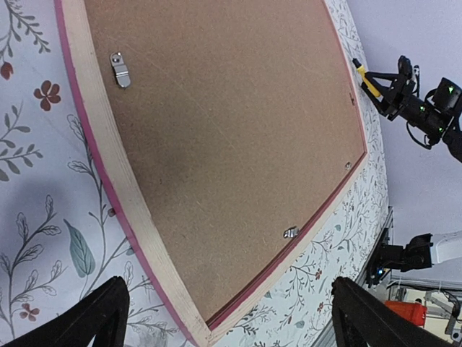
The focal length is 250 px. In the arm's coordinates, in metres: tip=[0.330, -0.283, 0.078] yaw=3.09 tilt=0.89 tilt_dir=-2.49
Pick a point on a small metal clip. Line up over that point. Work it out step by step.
Small metal clip: pixel (119, 66)
Where the gripper would land: (164, 263)
Offset right in the picture ≈ -0.031 m
Offset up in the picture ≈ 0.114 m
Picture right, in the arm's axes = (cos(yaw), sin(yaw)) = (cos(3.09), sin(3.09)) = (-0.999, 0.052)
Picture up, in the arm's axes = (-sin(yaw), cos(yaw)) = (-0.052, -0.999)
Move = offset right · picture right + offset up · picture up = -0.031 · (-0.999, 0.052) + 0.114 · (-0.052, -0.999) = (0.025, -0.115) m
New position = tip + move = (0.330, -0.283) + (0.025, -0.115) = (0.355, -0.398) m
Length of the move = √(0.025² + (-0.115)²) = 0.118 m
Lined up before the move (within 0.02 m)? 0.118 ≥ 0.02, so no
